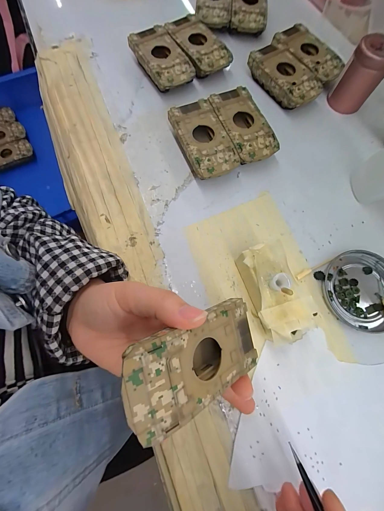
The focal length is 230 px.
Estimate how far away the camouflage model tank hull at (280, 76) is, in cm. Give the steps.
Edges: (257, 50), (309, 102)
Physical size parallel to the image plane ≈ 9.5 cm
Size in the image = √((309 - 257)² + (102 - 50)²) = 74 px
Distance from the camera = focal length · physical size / size in the image = 230 · 9.5 / 74 = 29.5 cm
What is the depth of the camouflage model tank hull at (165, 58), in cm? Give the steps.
Edges: (142, 31), (182, 84)
Physical size parallel to the image plane ≈ 8.7 cm
Size in the image = √((182 - 142)² + (84 - 31)²) = 66 px
Distance from the camera = focal length · physical size / size in the image = 230 · 8.7 / 66 = 30.3 cm
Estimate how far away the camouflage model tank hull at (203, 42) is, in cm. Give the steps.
Edges: (183, 17), (218, 71)
Physical size parallel to the image plane ≈ 8.7 cm
Size in the image = √((218 - 183)² + (71 - 17)²) = 64 px
Distance from the camera = focal length · physical size / size in the image = 230 · 8.7 / 64 = 31.3 cm
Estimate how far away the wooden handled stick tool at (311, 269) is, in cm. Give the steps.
Edges: (296, 278), (330, 259)
Physical size parallel to the image plane ≈ 4.0 cm
Size in the image = √((330 - 296)² + (278 - 259)²) = 39 px
Distance from the camera = focal length · physical size / size in the image = 230 · 4.0 / 39 = 23.6 cm
